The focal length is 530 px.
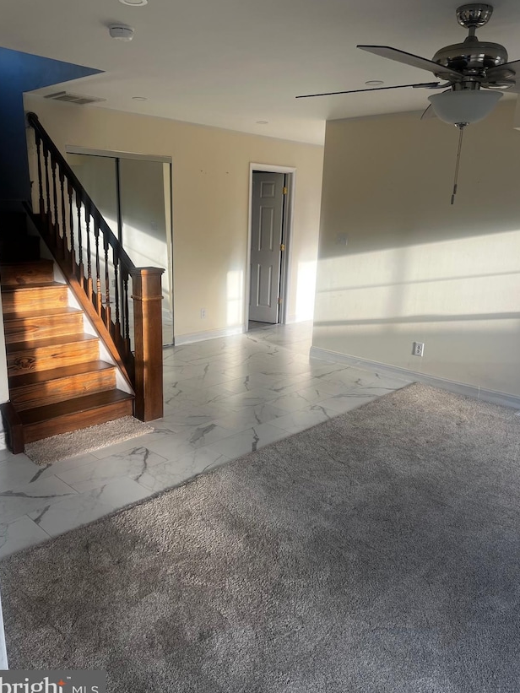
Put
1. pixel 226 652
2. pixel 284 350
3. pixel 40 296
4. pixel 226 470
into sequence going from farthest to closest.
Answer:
pixel 284 350 > pixel 40 296 > pixel 226 470 > pixel 226 652

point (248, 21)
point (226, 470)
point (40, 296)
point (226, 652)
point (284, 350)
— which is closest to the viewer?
point (226, 652)

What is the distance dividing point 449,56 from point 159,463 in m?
2.64

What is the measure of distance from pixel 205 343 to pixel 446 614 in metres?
4.55

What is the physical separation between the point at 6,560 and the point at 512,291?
4.04 metres

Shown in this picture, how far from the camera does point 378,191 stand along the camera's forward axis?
16.6ft

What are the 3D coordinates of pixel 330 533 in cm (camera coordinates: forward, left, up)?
(262, -35, -93)

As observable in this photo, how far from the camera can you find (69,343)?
13.2 ft

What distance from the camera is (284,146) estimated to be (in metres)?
6.75

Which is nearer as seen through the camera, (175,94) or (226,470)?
(226,470)

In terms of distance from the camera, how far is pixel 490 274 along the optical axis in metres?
4.47

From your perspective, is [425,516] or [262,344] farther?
[262,344]

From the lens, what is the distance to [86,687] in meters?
1.70

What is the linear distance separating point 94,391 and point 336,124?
3.45m

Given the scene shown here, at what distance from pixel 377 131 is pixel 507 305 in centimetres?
201

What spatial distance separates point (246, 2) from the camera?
2.34 meters

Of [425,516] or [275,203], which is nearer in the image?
[425,516]

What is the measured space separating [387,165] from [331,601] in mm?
4008

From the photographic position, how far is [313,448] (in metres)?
3.56

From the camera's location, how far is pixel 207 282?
627 cm

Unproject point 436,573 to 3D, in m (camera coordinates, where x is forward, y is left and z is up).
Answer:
(2.35, -0.78, -1.01)

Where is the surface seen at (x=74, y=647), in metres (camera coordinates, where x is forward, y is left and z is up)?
(1.86, 0.66, -1.07)

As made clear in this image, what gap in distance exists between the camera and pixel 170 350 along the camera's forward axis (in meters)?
5.92
